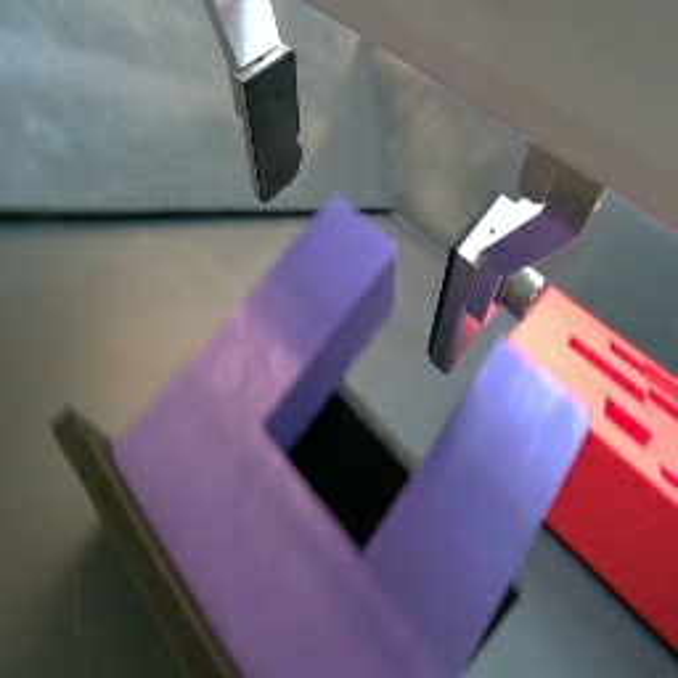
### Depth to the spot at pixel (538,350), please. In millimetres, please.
The camera is 271 millimetres from the spot at pixel (538,350).

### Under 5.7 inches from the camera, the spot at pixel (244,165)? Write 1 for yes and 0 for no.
0

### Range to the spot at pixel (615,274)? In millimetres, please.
The depth is 461 millimetres.

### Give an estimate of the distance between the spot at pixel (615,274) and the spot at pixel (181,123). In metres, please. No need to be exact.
approx 0.46 metres

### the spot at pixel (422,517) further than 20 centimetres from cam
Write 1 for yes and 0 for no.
0

